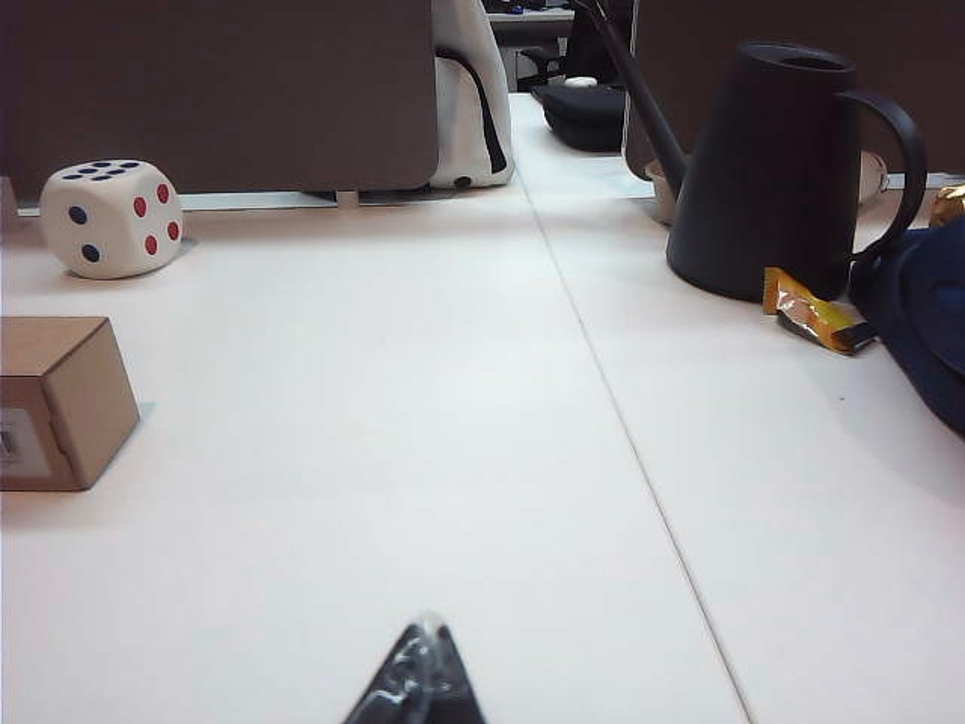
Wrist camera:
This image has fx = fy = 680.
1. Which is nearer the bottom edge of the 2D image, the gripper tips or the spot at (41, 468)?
the gripper tips
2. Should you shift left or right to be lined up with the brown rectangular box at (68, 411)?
left
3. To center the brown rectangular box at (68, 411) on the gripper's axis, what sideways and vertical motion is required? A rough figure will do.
left: 198 mm, down: 112 mm
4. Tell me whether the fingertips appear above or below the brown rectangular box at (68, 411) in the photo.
below
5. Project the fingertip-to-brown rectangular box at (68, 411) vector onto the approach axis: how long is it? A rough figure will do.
202 mm
